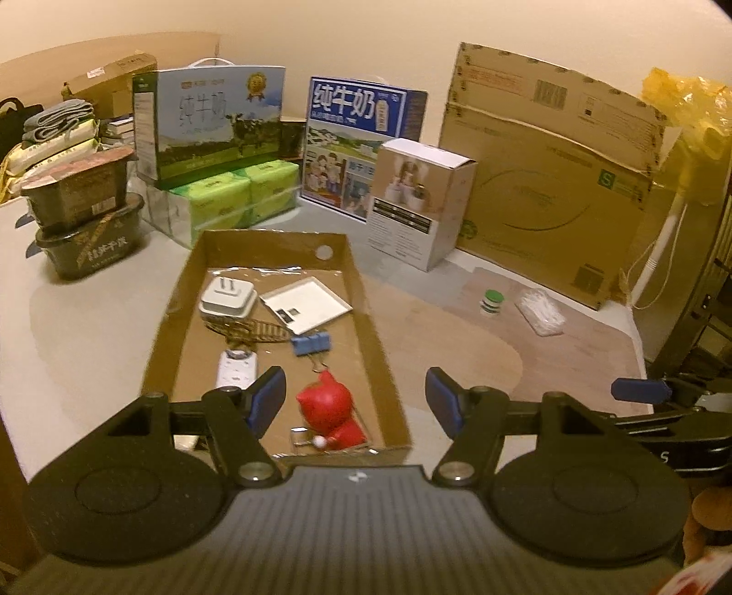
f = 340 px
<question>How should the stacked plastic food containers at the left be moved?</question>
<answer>Keep them level and support from below.</answer>
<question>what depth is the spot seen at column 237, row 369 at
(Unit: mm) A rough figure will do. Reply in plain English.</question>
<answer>Its depth is about 324 mm.</answer>
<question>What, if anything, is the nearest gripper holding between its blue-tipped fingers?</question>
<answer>It is not holding anything.</answer>
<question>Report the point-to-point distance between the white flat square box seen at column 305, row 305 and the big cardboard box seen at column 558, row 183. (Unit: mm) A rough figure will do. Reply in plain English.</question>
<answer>I'd say 454 mm.</answer>
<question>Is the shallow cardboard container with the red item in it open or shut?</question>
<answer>It is open at the top.</answer>
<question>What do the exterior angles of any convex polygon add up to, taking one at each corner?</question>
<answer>They add up to 360 degrees.</answer>
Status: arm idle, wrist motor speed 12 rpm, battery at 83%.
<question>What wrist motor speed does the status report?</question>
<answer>12 rpm</answer>
